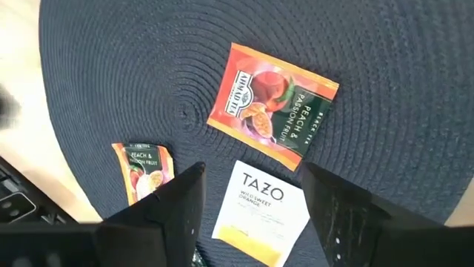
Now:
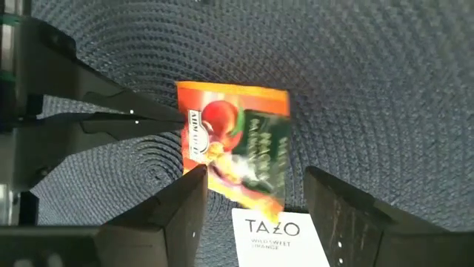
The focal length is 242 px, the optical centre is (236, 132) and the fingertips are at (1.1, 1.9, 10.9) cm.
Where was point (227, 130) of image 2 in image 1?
[275, 96]
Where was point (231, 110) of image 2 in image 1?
[283, 82]
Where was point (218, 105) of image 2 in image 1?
[273, 76]
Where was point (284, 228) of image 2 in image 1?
[271, 191]
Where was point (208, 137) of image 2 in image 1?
[252, 97]
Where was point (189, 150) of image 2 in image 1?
[227, 103]
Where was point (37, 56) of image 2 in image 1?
out of view
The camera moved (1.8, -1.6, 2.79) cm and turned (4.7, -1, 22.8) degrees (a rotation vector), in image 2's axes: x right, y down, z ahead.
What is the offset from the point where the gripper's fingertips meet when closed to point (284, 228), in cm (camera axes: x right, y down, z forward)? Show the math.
Match in image 1: (271, 191)
Lens distortion: small
Corrected for the turn = (271, 191) rotated by (-4.7, 1, -22.8) degrees = (301, 193)
Parallax in y = 193 - 228 = -35 px
Pixels from centre = 193 - 132 = 61 px
Depth = (focal length * move down - pixels from centre * move ahead) / parallax = (242 * (-1.6) - 61 * 2.79) / (-35) = (-387.2 - 170.19) / (-35) = -557.39 / (-35) = 15.9 cm
Right of the camera = (x - centre x) * depth / focal length = (284 - 236) * 15.9 / 242 = 3.2 cm
Down from the camera = (y - centre y) * depth / focal length = (228 - 132) * 15.9 / 242 = 6.3 cm
Offset = (right, down, depth) - fingertips = (3.2, 6.3, 15.9) - (1.1, 1.9, 10.9) = (2.1, 4.4, 5.0) cm
Between the fingers? no
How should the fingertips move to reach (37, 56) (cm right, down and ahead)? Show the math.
Match in image 1: out of view, so can't triangulate
Depth by eye ~ 9.8 cm
Right of the camera = (x - centre x) * depth / focal length = (37 - 236) * 9.8 / 242 = -8.1 cm
Down from the camera = (y - centre y) * depth / focal length = (56 - 132) * 9.8 / 242 = -3.1 cm
Offset = (right, down, depth) - fingertips = (-8.1, -3.1, 9.8) - (1.1, 1.9, 10.9) = (-9.2, -5.0, -1.1) cm
Between the fingers? no
